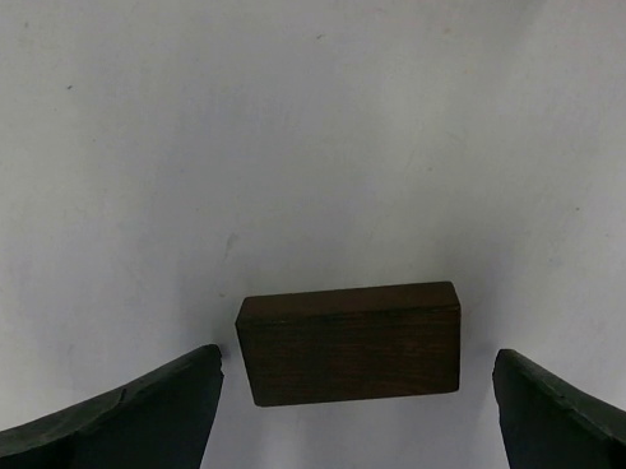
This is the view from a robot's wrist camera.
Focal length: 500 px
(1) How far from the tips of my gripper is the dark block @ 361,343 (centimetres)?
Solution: 1.5 cm away.
